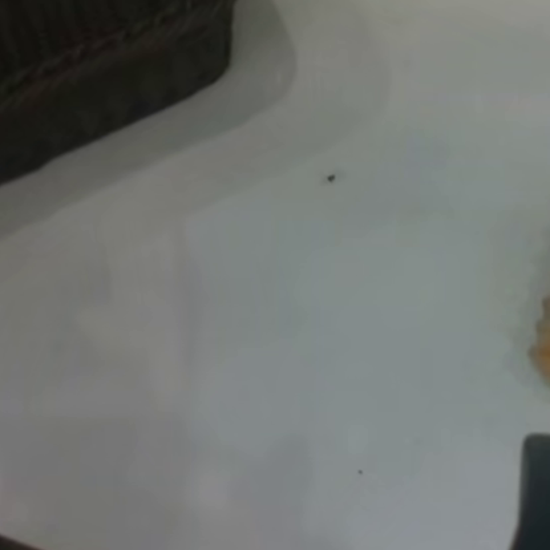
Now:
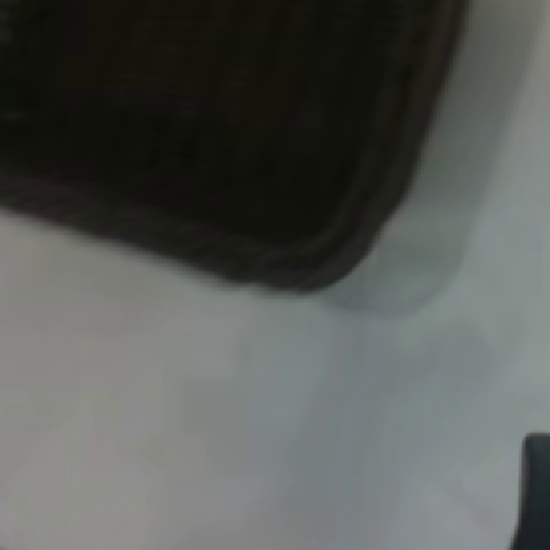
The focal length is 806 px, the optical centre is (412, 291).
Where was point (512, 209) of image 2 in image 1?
[432, 236]
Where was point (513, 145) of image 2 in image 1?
[434, 191]
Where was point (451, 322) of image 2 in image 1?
[382, 320]
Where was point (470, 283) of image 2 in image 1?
[398, 290]
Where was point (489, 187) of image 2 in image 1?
[415, 221]
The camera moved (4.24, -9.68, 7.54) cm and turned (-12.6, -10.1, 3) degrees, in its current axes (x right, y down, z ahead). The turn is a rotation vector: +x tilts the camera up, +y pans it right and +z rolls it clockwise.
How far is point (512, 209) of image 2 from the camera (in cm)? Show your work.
Match in image 1: (432, 236)
Lens distortion: small
Corrected for the turn = (432, 236) rotated by (12.6, 10.1, -3) degrees = (573, 44)
Shift in y = 44 - 209 = -165 px
Pixels from centre = 44 - 291 = -247 px
Depth = (focal length × move down - pixels from centre × move ahead) / shift = (806 × (-9.68) - (-247) × 7.54) / (-165) = (-7802.08 - (-1862.38)) / (-165) = -5939.7 / (-165) = 36.0 cm
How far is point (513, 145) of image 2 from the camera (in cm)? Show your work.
Match in image 1: (434, 191)
Lens distortion: small
Corrected for the turn = (434, 191) rotated by (12.6, 10.1, -3) degrees = (573, -7)
Shift in y = -7 - 145 = -152 px
Pixels from centre = -7 - 291 = -298 px
Depth = (focal length × move down - pixels from centre × move ahead) / shift = (806 × (-9.68) - (-298) × 7.54) / (-152) = (-7802.08 - (-2246.92)) / (-152) = -5555.16 / (-152) = 36.5 cm
